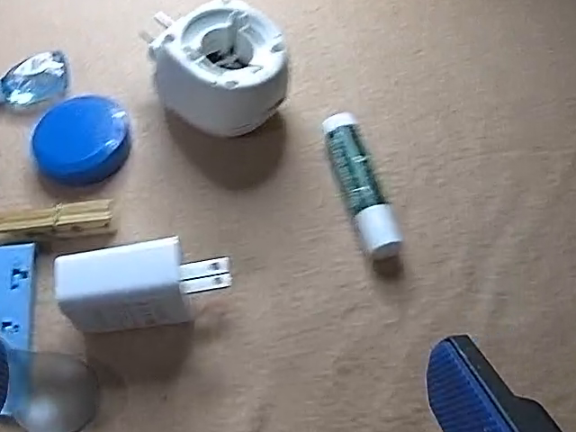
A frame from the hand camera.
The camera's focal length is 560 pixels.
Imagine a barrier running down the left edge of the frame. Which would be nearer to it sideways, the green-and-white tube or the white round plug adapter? the white round plug adapter
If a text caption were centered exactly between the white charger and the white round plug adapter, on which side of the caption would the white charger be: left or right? left
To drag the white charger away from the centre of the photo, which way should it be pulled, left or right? left
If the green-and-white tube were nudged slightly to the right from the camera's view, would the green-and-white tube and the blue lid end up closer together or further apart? further apart
